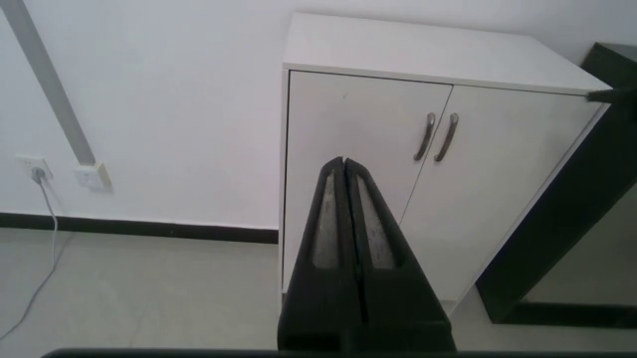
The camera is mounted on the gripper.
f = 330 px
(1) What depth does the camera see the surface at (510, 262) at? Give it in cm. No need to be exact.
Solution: I'd estimate 89 cm.
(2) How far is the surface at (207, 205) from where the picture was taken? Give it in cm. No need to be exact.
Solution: 100 cm, roughly.
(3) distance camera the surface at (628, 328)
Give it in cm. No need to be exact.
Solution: It's about 105 cm away.
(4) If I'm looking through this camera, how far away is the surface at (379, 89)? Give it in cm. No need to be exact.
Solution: Close to 46 cm.
